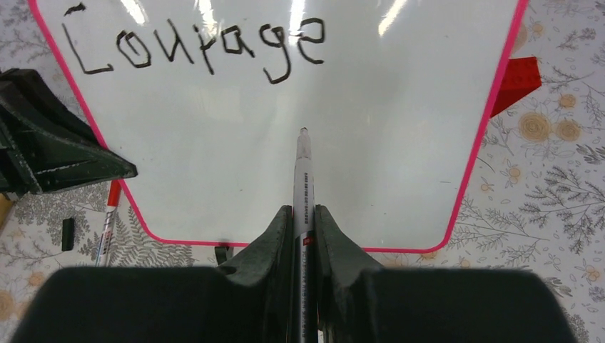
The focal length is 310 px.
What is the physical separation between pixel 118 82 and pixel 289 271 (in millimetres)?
239

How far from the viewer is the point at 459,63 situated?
0.753ft

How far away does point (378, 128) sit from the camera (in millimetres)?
265

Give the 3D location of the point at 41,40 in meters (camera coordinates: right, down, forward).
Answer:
(-0.399, -0.203, 0.460)

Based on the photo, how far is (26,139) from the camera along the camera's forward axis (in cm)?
26.2

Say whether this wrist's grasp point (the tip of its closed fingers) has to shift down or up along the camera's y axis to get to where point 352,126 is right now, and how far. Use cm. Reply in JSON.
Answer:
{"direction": "up", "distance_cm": 6.0}

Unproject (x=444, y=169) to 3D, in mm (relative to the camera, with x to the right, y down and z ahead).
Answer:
(128, -5, 284)

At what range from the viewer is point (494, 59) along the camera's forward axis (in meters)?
0.227

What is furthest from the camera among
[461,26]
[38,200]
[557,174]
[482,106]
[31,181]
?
[38,200]

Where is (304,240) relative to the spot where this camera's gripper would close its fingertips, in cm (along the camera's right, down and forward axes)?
(0.0, 0.7, -2.8)

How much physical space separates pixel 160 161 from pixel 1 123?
0.390 feet

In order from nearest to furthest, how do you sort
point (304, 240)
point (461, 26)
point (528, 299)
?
point (528, 299) < point (304, 240) < point (461, 26)

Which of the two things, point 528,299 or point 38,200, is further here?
point 38,200

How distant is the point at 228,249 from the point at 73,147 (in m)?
0.187

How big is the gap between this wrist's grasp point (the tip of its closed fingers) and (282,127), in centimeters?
13.6

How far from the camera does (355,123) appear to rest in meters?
0.263

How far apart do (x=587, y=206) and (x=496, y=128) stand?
139 millimetres

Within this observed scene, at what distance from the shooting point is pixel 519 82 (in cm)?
30.3

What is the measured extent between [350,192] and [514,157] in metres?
0.235

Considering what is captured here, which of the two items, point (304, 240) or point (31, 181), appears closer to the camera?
point (304, 240)

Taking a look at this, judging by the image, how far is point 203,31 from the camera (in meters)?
0.227

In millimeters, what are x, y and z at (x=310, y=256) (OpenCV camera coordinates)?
(2, 30, 116)

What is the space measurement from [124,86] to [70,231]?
261 millimetres

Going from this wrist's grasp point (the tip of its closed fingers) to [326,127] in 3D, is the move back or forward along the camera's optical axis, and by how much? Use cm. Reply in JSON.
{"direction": "forward", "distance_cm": 11.7}

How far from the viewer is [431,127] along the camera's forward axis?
0.261m

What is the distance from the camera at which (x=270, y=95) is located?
0.253m
